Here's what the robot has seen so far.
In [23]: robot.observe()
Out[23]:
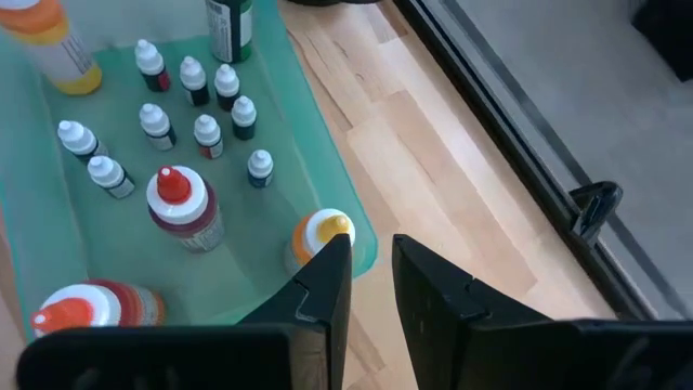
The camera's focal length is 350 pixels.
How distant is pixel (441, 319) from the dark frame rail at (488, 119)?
My estimate is 326 mm.
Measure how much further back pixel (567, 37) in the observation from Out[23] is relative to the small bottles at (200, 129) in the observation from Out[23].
Roughly 1577 mm.
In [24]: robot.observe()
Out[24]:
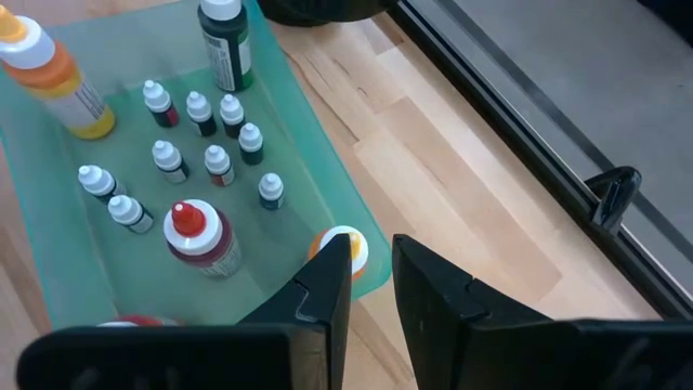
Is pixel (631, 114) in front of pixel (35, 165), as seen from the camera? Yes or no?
no
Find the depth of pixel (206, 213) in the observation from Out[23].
188 mm or so.
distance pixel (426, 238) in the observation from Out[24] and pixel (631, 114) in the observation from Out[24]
Around 1871 mm.
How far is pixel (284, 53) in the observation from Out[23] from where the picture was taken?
321 mm, roughly.
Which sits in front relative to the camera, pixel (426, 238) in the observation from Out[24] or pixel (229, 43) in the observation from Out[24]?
Pixel (229, 43) in the observation from Out[24], it seems.
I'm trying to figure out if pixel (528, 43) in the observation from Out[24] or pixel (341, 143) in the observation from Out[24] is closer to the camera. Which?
That would be pixel (341, 143) in the observation from Out[24].
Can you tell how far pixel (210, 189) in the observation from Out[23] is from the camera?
Roughly 194 mm from the viewpoint.
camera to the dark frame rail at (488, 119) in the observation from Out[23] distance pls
Roughly 356 mm from the viewpoint.
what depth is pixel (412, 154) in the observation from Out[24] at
332 mm or so.
